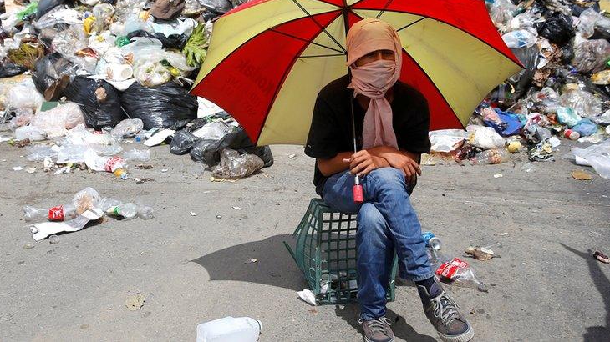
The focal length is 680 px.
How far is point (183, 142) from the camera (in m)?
5.832
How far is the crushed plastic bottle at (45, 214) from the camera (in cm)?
434.2
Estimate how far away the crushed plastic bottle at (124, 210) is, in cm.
437.5
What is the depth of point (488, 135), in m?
5.781
